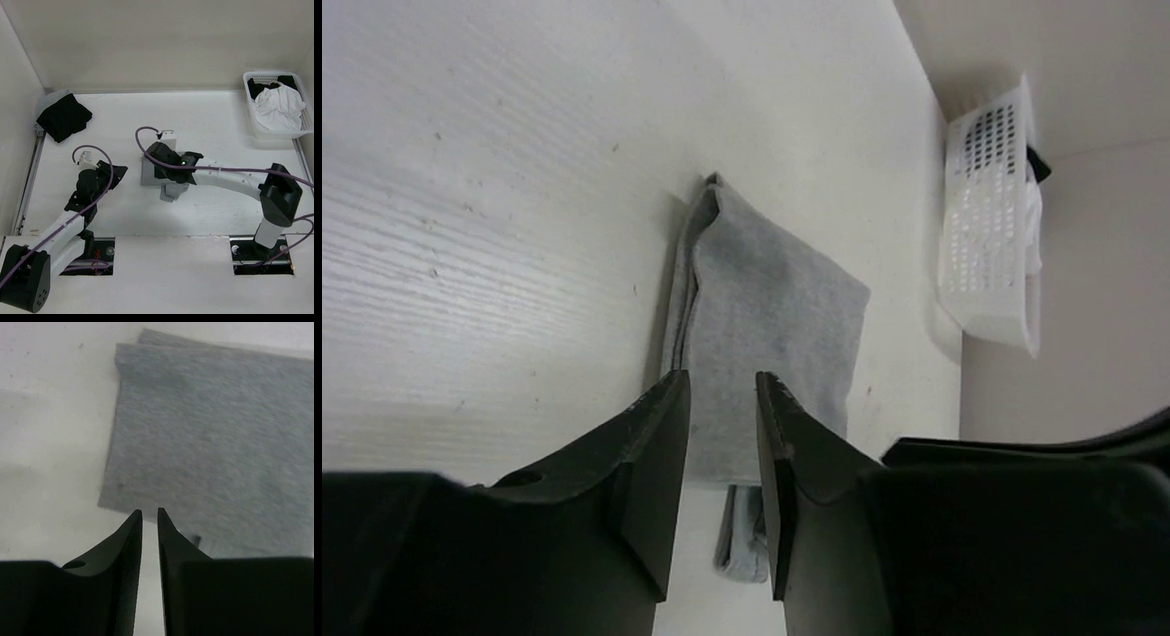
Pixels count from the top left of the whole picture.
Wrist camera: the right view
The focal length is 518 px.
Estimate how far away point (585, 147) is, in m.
0.218
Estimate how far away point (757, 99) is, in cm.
32.9
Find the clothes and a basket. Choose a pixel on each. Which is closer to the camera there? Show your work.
Clothes: pixel (773, 318), depth ≈ 30.8 cm
Basket: pixel (991, 225), depth ≈ 66.3 cm
Comparison: 30.8 < 66.3
Closer to the camera: clothes
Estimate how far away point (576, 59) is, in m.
0.215
